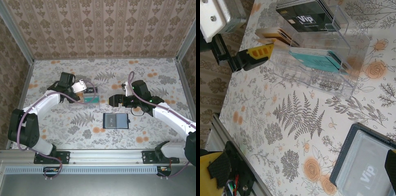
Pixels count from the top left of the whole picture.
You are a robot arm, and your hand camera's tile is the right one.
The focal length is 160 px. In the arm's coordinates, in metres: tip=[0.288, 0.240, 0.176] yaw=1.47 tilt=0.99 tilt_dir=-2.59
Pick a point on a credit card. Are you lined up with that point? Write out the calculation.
Credit card: at (366, 177)
Where the gripper would land if lowered vertically: (391, 149)
Offset right in the image ≈ -0.033 m
Offset up in the image ≈ -0.037 m
Image right, in the arm's axes = (cos(yaw), sin(yaw)) = (cos(1.47), sin(1.47)) = (0.101, 0.995)
Image up, in the arm's axes = (-sin(yaw), cos(yaw)) = (-0.995, 0.101)
Move = offset right * image right + offset up * image up = -0.033 * (0.101, 0.995) + (-0.037) * (-0.995, 0.101) = (0.033, -0.037) m
New position = tip + move = (0.288, 0.240) + (0.033, -0.037) = (0.321, 0.203) m
Length of the move = sqrt(0.033^2 + (-0.037)^2) = 0.050 m
Lined up (within 0.02 m)? 0.050 >= 0.02, so no
